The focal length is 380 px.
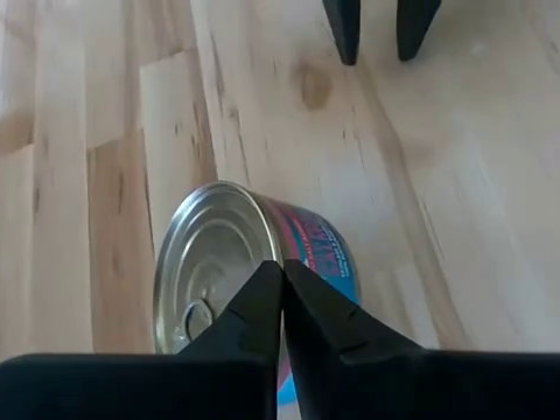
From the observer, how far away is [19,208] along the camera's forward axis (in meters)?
0.24

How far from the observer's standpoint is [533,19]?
0.20 m

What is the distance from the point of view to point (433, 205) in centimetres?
18.4

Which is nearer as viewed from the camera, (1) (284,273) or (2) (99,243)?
(1) (284,273)

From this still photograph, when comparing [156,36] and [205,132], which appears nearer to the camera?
[205,132]

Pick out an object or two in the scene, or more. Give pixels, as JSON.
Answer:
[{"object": "loose tin", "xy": [240, 274]}]

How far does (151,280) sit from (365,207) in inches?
4.79

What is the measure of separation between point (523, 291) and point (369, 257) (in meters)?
0.06

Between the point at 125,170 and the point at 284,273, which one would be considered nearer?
the point at 284,273

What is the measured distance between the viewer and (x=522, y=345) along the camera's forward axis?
0.530 ft

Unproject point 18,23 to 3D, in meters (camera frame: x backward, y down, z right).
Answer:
(-0.295, -0.155, -0.217)

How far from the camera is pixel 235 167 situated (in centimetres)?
21.3

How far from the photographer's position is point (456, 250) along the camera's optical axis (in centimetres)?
17.7

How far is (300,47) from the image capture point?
22.6 centimetres

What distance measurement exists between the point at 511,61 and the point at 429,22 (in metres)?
0.04

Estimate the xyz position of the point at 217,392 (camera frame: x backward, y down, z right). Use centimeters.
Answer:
(-3.5, 1.7, -0.6)

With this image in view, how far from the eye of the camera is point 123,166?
9.08 inches

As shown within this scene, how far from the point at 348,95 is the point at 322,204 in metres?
0.06
